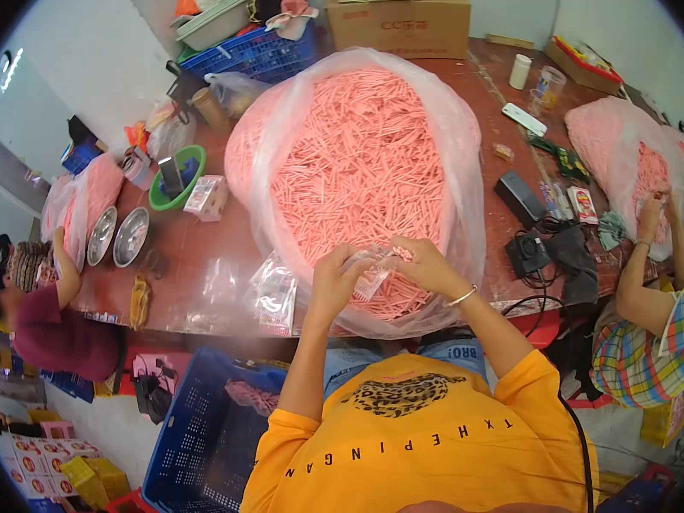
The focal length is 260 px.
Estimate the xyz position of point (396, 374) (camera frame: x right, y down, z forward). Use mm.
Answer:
(93, 202, 411)

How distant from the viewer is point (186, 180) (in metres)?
0.631

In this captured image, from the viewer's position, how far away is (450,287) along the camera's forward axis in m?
0.355

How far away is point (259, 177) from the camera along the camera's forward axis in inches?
19.62

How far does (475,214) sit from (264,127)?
1.575 feet

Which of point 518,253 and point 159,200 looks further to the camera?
point 159,200

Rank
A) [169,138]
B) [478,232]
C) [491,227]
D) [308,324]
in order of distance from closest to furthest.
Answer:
1. [308,324]
2. [478,232]
3. [491,227]
4. [169,138]

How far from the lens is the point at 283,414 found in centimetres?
35.0

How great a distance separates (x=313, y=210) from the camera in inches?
20.73

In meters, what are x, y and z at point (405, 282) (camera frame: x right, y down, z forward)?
(0.117, 0.047, 0.475)

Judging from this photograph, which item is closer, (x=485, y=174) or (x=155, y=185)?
(x=485, y=174)

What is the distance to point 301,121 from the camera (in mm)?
507

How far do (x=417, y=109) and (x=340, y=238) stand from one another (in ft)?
1.099

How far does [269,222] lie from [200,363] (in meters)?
0.540

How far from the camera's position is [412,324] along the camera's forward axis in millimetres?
420

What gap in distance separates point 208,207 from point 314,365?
1.536ft

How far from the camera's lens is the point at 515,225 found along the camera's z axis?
1.605 ft

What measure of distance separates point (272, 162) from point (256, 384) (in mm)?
712

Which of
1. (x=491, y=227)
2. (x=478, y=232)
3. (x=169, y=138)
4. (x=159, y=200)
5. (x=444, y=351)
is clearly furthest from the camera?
(x=169, y=138)

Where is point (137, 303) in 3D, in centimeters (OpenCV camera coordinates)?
(-60.3, 13.7, 58.7)

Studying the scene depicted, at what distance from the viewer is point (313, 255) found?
0.503 metres

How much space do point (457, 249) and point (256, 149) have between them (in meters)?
0.467
